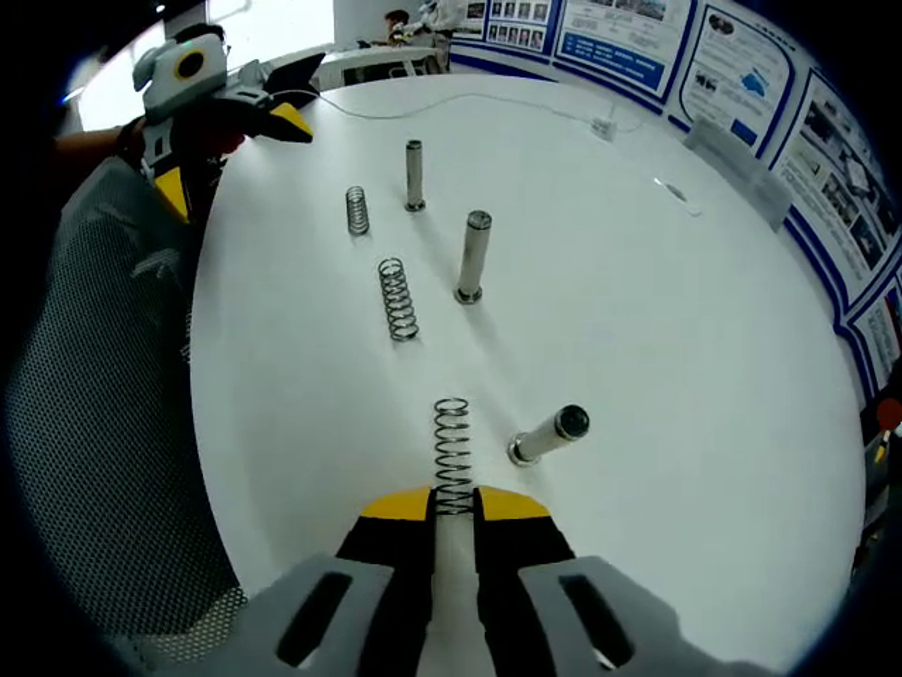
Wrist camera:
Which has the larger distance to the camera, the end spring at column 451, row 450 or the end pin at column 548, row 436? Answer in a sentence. Of the end spring at column 451, row 450 and the end pin at column 548, row 436, the more remote from the camera is the end spring.
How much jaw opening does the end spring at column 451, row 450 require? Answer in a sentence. In reality, the end spring at column 451, row 450 is 0.017 meters wide.
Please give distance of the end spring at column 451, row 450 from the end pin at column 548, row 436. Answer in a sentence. A straight line from the end spring at column 451, row 450 to the end pin at column 548, row 436 would be 0.056 meters long.
